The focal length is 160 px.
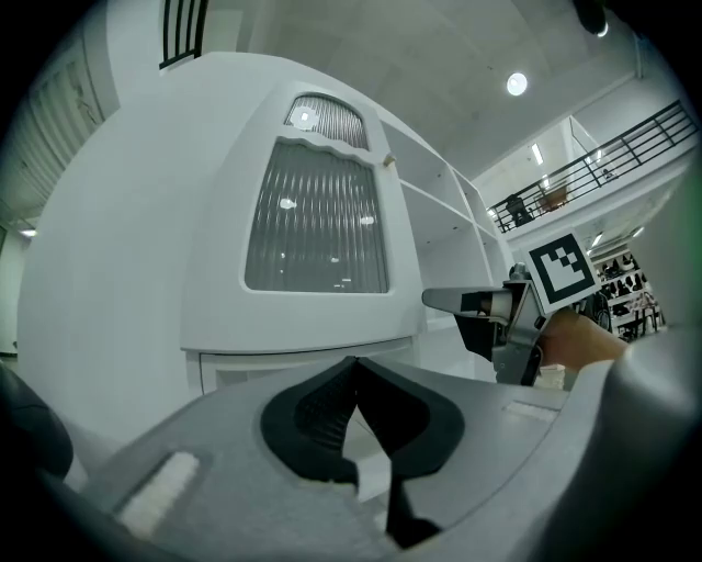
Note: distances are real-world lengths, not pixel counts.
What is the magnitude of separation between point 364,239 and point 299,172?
0.14 meters

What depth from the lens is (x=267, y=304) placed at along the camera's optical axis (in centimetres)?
14.8

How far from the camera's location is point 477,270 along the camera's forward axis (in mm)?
481

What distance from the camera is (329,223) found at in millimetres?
211

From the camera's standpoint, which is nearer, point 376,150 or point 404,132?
point 376,150

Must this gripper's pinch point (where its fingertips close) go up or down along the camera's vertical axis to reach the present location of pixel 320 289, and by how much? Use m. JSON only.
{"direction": "up", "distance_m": 0.041}

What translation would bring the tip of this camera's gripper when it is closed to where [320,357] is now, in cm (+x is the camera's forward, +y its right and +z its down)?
(6.0, -4.2, 3.4)

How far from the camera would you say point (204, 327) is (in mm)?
116

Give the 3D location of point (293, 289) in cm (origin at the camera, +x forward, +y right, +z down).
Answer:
(17.0, -6.2, 1.2)

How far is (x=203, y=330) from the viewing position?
0.12 meters

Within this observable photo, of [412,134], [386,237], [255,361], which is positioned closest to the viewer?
[255,361]

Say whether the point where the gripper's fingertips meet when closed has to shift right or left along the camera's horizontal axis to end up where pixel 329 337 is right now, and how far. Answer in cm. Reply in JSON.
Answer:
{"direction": "left", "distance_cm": 3.1}

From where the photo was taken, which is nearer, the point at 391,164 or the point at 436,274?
the point at 391,164

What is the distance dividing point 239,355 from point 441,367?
0.70 metres

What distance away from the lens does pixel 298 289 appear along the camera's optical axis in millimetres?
173

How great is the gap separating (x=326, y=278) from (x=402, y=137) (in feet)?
2.02

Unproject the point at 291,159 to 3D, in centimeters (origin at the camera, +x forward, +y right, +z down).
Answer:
(20.8, -9.1, -17.7)

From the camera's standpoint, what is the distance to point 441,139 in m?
3.35

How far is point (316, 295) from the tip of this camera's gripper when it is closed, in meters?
0.08

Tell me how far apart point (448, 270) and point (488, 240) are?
293mm

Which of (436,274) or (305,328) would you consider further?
(436,274)

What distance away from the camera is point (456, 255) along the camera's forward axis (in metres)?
0.55

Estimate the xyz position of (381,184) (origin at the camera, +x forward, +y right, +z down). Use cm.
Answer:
(26.4, 5.1, -16.3)

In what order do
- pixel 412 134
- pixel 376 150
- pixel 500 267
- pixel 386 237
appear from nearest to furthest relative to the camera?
1. pixel 386 237
2. pixel 376 150
3. pixel 500 267
4. pixel 412 134

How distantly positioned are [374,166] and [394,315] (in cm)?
26.6

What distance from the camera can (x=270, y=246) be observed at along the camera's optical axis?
16.9 cm

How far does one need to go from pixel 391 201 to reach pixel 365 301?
0.18 m
